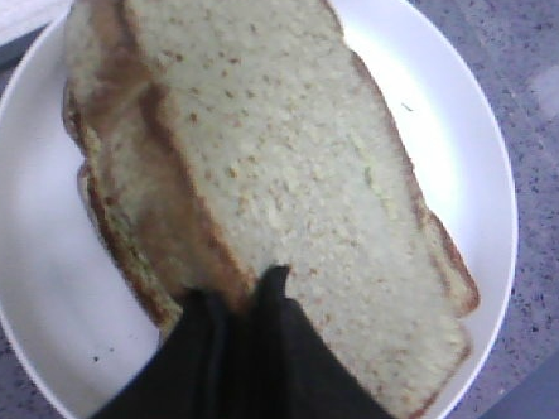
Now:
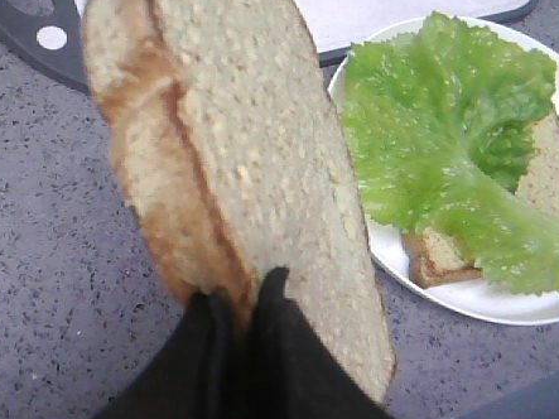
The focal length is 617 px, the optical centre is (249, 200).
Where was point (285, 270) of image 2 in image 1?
moved
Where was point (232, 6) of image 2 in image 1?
moved
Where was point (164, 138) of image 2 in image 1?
moved
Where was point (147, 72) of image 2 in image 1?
moved
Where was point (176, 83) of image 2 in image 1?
moved
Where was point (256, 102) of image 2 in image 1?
moved
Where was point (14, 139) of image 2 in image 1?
out of view
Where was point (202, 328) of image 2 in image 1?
on the gripper
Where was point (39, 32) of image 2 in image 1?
out of view
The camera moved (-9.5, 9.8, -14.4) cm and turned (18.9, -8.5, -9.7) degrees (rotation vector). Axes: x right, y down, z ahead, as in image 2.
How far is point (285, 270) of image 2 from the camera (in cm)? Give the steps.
In image 1: it moved, so can't triangulate
Depth by eye ≈ 12.6 cm
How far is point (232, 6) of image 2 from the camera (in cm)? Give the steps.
In image 1: it moved, so can't triangulate
Depth by eye ≈ 13.2 cm
